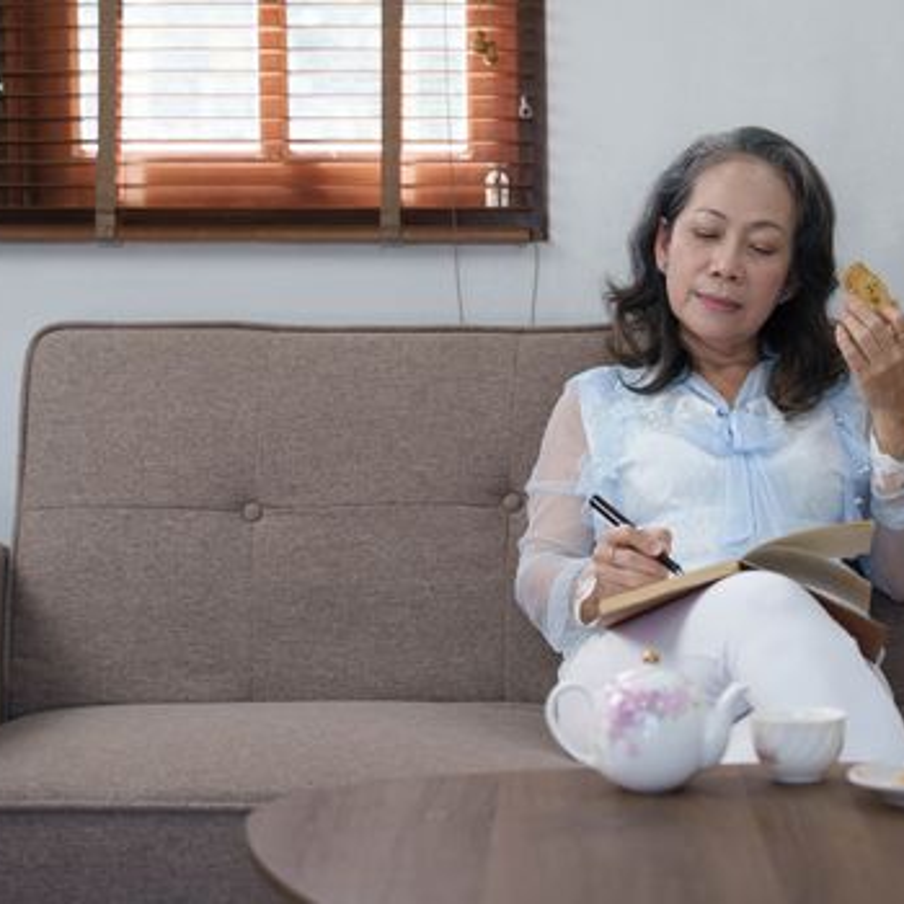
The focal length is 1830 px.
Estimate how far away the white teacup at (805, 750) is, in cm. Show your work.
Edge pixels: (752, 741), (844, 741)
Real size: about 6.9 cm
Apparent size = 844 - 752 = 92 px
Depth = focal length * real size / apparent size = 1830 * 6.9 / 92 = 137.2 cm
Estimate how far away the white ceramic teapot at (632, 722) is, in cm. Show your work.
Edge pixels: (543, 709), (746, 709)
Real size: about 15.1 cm
Apparent size = 746 - 543 = 203 px
Depth = focal length * real size / apparent size = 1830 * 15.1 / 203 = 136.1 cm
